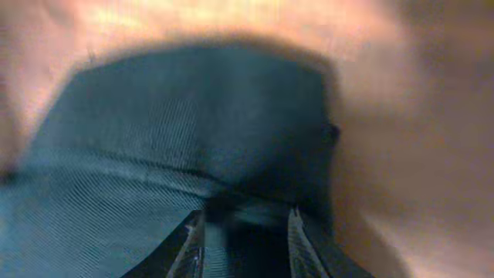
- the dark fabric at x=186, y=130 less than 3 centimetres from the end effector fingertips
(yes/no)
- No.
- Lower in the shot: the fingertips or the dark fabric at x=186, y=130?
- The fingertips.
